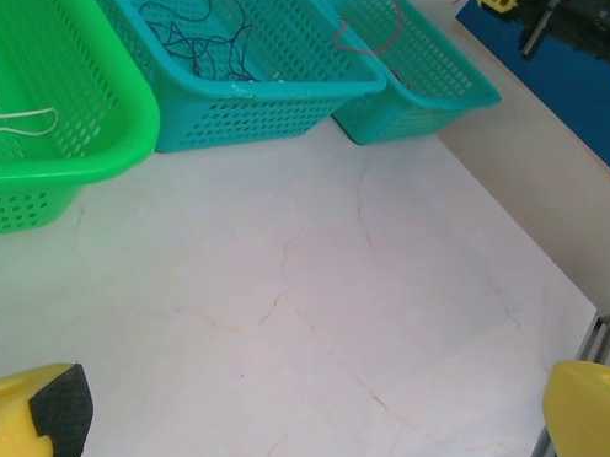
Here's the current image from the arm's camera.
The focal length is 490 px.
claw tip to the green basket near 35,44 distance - 0.361 meters
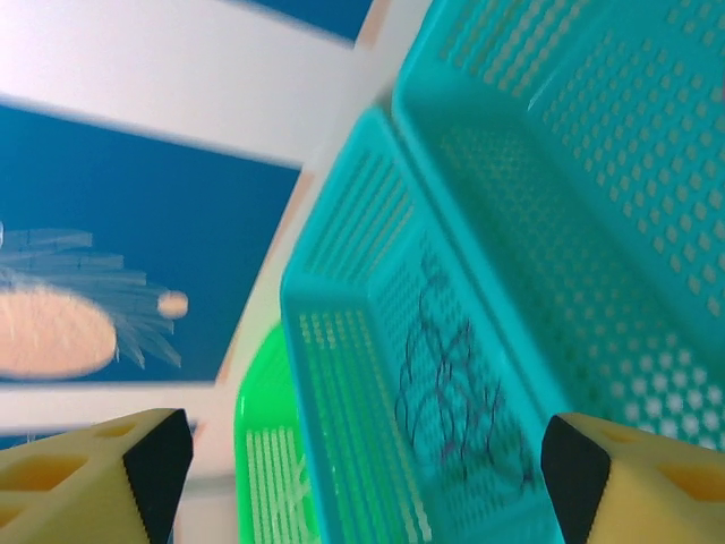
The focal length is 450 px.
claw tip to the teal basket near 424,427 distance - 0.361 meters
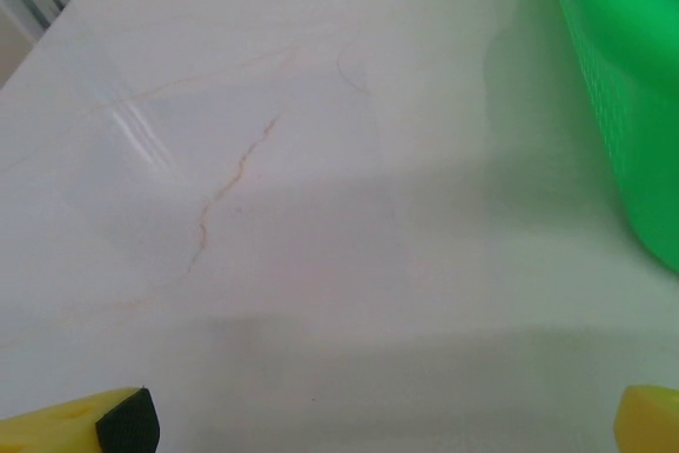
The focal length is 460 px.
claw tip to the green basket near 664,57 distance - 0.081 meters
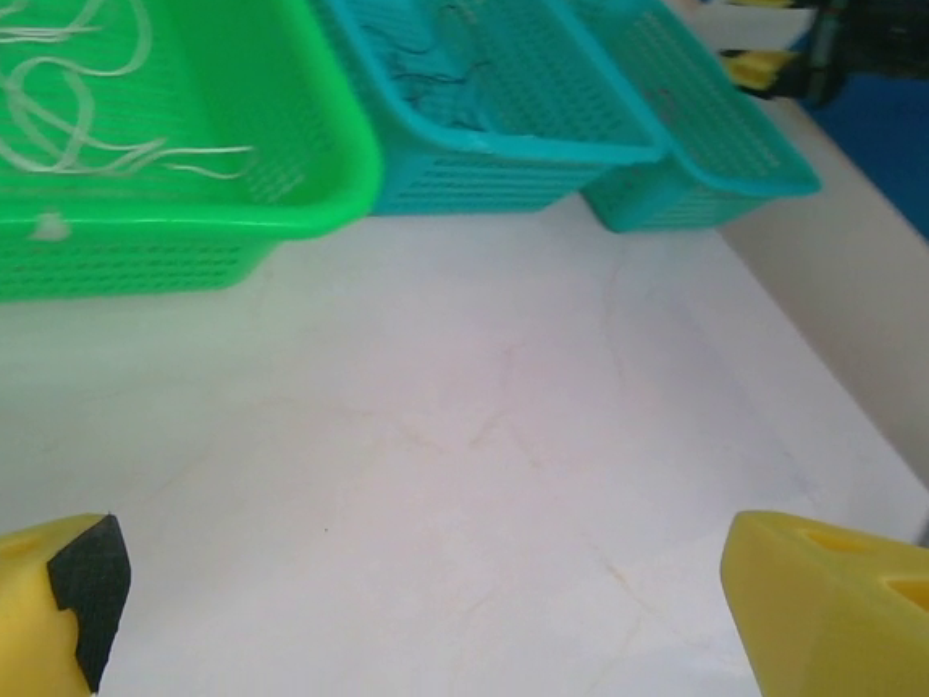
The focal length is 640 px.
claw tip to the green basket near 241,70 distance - 0.347 meters
